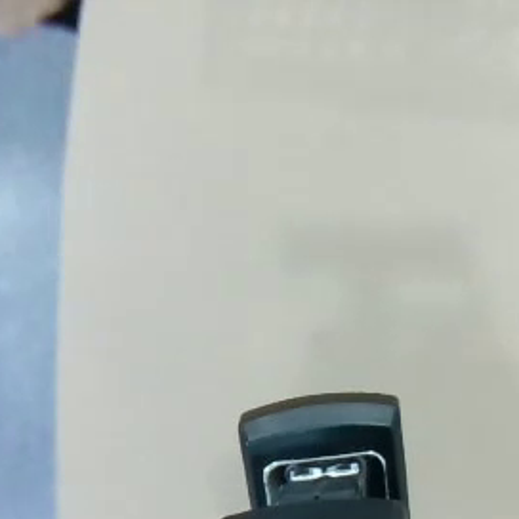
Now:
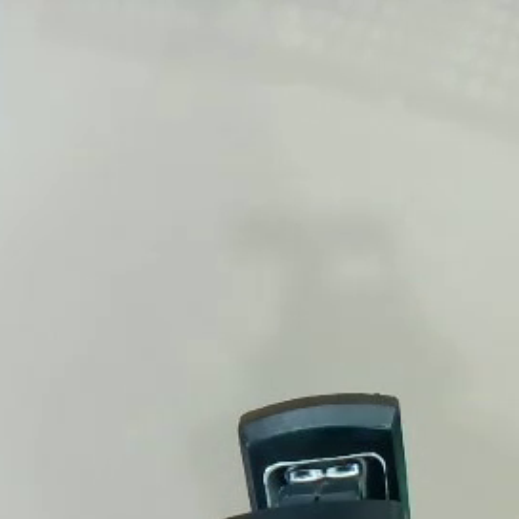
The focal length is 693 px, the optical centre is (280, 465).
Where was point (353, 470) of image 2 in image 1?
moved
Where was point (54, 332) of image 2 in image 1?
hidden
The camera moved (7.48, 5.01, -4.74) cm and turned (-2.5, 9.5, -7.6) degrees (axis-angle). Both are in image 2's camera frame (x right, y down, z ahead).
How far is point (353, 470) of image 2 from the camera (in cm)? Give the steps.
Match in image 1: it moved, so can't triangulate
Depth by eye ≈ 13.2 cm
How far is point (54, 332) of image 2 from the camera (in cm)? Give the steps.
Match in image 1: hidden, so can't triangulate
Depth by eye ≈ 40.1 cm
